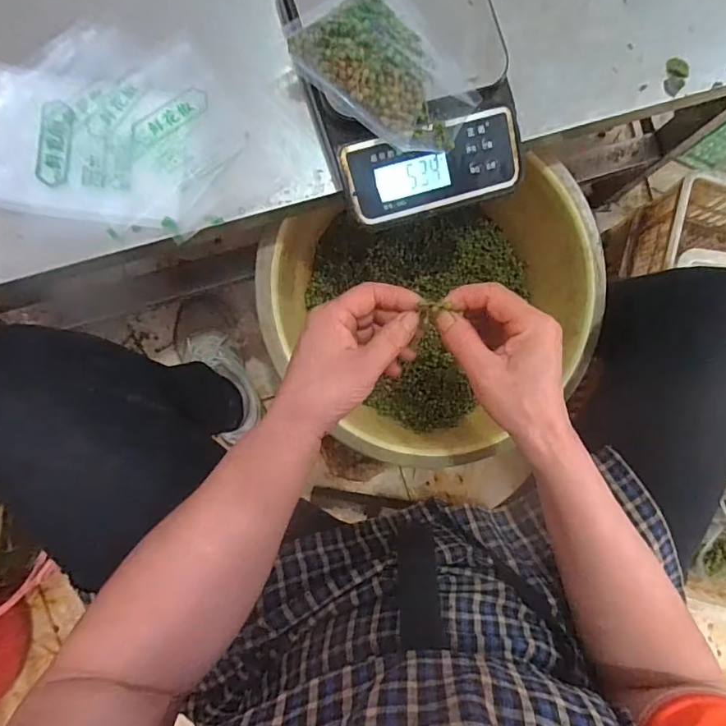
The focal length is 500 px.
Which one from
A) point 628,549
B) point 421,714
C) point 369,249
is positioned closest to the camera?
point 421,714

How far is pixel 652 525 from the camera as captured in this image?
37.9cm

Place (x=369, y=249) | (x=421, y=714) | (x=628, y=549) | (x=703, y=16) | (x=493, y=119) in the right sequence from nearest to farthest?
(x=421, y=714), (x=628, y=549), (x=493, y=119), (x=703, y=16), (x=369, y=249)

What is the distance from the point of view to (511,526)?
43.6cm

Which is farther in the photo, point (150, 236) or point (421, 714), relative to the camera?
point (150, 236)

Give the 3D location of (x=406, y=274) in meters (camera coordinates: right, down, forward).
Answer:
(0.062, -0.108, 0.645)

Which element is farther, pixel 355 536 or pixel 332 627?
pixel 355 536

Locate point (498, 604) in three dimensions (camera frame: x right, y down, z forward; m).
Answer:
(0.109, 0.190, 0.366)

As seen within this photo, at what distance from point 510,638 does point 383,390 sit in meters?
0.344

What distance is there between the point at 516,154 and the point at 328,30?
169mm

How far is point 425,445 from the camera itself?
1.849 ft

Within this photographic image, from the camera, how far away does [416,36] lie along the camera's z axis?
1.239 ft

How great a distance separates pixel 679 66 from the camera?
1.503ft

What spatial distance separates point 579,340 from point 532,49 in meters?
0.287

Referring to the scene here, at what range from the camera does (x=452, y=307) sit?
1.177 feet

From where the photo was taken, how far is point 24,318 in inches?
26.42

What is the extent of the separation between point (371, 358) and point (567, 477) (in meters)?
0.160

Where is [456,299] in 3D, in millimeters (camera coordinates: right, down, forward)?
(70, -44, 358)

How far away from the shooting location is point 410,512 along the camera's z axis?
19.21 inches

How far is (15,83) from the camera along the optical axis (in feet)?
1.441

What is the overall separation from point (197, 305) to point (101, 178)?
1.440ft

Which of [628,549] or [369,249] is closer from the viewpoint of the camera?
[628,549]

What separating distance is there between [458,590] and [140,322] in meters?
0.718
